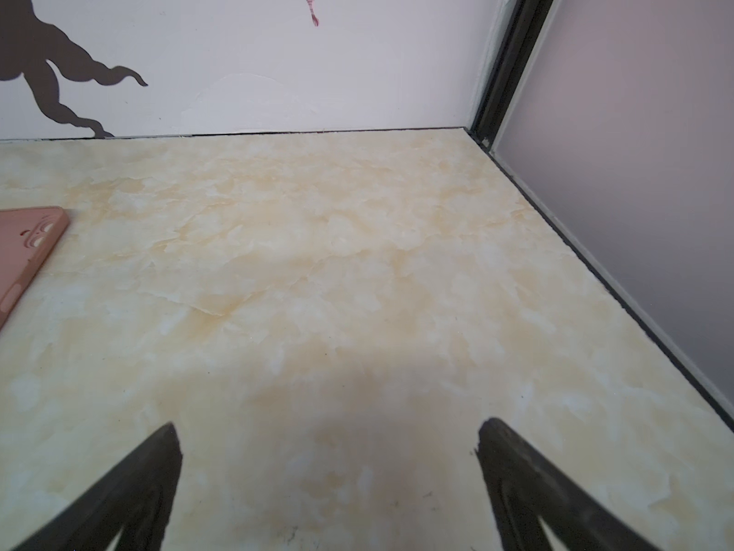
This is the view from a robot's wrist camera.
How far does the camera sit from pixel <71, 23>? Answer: approximately 12.0 inches
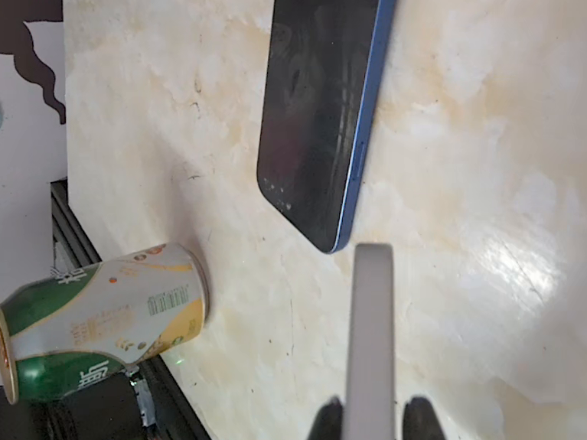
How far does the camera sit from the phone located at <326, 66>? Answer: approximately 8.5 inches
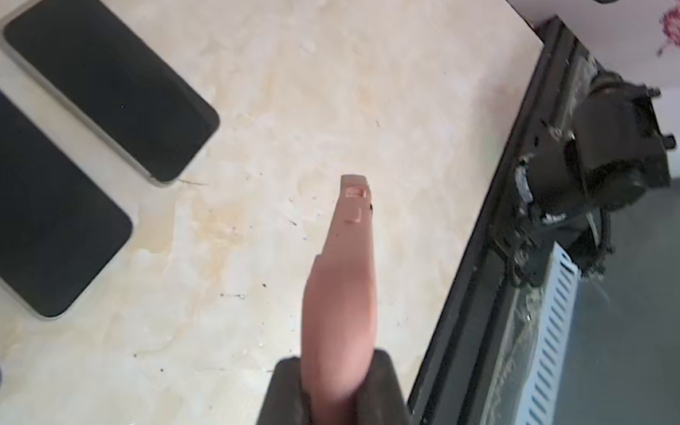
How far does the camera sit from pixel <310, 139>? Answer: approximately 17.7 inches
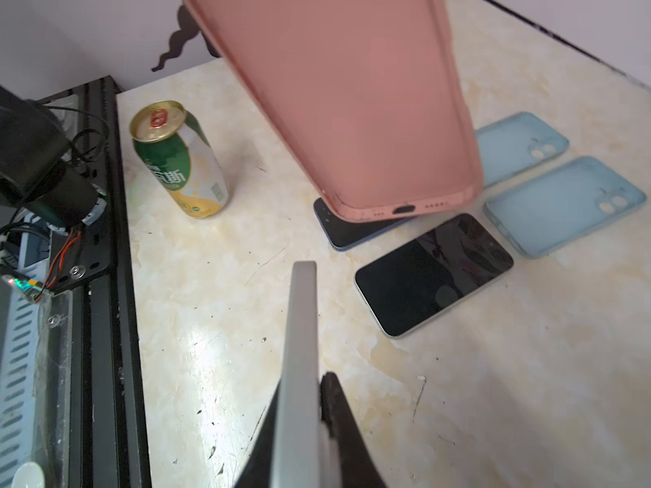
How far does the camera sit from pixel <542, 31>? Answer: approximately 19.8 inches
